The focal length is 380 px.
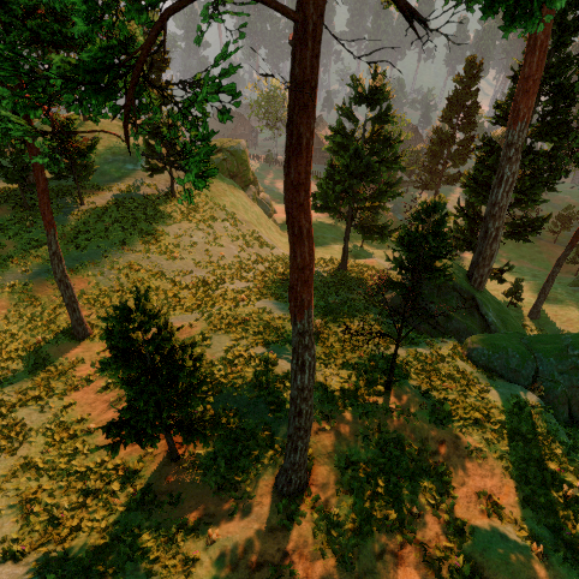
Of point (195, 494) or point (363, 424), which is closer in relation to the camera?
point (195, 494)

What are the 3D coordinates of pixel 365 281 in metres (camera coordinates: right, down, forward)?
(6.90, -0.67, 34.32)

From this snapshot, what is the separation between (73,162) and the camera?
2886cm

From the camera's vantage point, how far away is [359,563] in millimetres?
9074

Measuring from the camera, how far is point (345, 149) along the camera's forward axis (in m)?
31.9

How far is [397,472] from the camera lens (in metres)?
11.1

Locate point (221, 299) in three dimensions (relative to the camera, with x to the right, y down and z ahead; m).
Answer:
(-3.86, 0.61, 22.19)

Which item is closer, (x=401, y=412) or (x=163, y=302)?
(x=401, y=412)

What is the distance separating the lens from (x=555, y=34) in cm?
2462

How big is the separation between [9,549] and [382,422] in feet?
35.0

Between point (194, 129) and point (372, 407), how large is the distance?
34.1 feet

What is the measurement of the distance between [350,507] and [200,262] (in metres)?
21.9

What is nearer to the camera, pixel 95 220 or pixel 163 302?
pixel 163 302

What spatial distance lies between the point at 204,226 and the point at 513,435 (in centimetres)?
2793

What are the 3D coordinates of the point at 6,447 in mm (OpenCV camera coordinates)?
(-10047, 5639, 13901)

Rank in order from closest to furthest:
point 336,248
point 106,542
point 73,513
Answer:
point 106,542 → point 73,513 → point 336,248

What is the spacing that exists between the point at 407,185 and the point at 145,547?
73958 mm

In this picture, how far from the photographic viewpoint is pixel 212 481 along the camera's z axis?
11252 millimetres

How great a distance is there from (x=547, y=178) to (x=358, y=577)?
31031mm

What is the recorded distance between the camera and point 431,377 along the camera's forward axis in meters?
15.6

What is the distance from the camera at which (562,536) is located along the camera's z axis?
32.5ft

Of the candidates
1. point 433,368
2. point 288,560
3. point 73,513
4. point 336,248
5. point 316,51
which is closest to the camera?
point 316,51

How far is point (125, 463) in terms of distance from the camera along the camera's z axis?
490 inches
